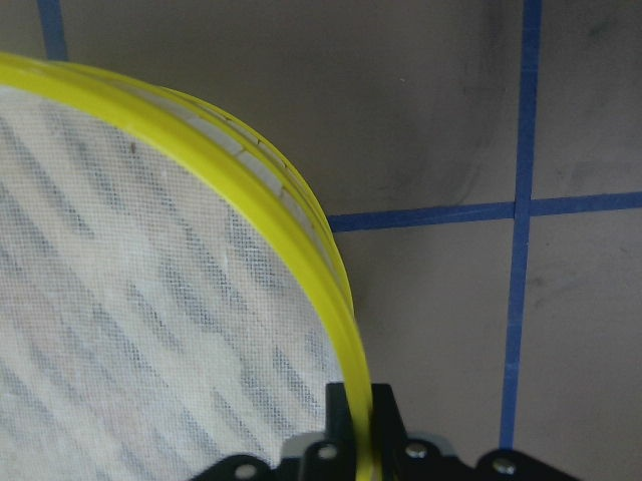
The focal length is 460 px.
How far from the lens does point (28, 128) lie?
0.452 ft

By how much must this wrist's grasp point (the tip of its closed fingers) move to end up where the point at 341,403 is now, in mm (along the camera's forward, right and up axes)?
(-18, -6, 9)

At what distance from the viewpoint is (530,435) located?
0.32 m

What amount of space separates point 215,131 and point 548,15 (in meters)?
0.22

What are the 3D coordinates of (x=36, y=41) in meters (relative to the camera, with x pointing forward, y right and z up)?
(0.220, -0.139, 0.094)

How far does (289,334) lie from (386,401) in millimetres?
40

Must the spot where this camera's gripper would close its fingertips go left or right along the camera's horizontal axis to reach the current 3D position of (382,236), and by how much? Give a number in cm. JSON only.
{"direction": "right", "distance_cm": 2.1}

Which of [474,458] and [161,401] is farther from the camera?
[474,458]

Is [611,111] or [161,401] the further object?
[611,111]

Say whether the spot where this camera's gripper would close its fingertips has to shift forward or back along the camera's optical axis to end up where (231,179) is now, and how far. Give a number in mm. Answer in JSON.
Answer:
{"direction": "back", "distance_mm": 56}

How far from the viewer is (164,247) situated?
155 millimetres

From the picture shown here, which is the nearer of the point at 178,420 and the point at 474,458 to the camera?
the point at 178,420

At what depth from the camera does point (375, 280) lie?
273 millimetres

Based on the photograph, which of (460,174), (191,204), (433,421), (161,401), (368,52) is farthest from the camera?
(433,421)

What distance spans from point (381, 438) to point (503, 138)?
19.2 cm

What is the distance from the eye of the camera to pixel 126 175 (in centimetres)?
14.6

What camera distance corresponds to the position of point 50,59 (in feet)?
0.73

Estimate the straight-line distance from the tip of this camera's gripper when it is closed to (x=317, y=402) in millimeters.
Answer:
15

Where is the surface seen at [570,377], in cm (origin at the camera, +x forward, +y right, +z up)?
(30.7, 16.1, -9.3)

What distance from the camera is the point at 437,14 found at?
0.782 ft

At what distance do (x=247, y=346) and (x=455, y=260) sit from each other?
15.4 cm

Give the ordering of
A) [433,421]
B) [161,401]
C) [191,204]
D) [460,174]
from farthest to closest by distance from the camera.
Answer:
1. [433,421]
2. [460,174]
3. [161,401]
4. [191,204]

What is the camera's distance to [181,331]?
16.6cm

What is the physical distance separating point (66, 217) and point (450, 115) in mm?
193

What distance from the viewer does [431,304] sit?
0.921ft

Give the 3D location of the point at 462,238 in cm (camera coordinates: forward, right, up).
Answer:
(27.2, 8.0, -0.1)

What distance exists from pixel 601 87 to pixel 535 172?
0.06 metres
